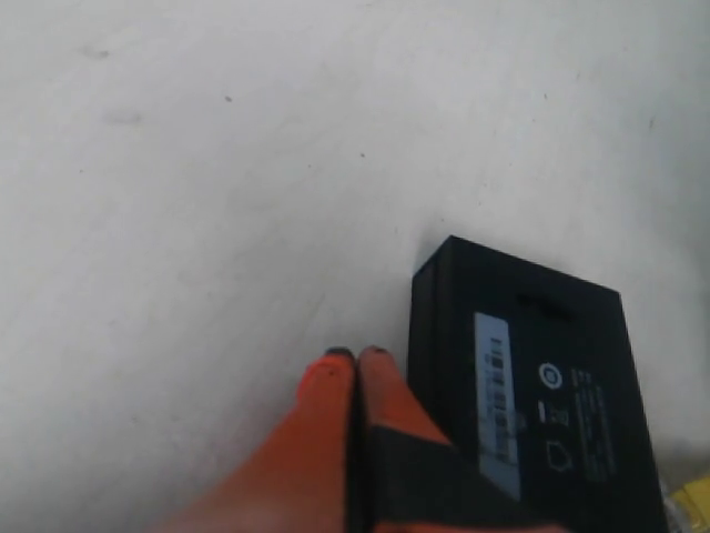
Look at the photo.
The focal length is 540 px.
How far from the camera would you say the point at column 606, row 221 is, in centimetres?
roughly 21.1 cm
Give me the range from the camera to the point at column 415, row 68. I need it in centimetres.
roughly 22.1 cm
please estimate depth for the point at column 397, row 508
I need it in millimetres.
roughly 64 mm
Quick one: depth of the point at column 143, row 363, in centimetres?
roughly 11.9 cm
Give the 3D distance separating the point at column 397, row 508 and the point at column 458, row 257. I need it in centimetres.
roughly 7.9 cm
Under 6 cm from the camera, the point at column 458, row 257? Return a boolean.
false
